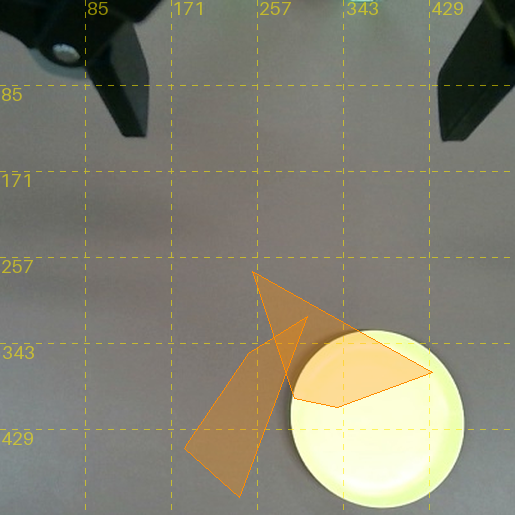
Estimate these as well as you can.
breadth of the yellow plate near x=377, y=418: 18.6 centimetres
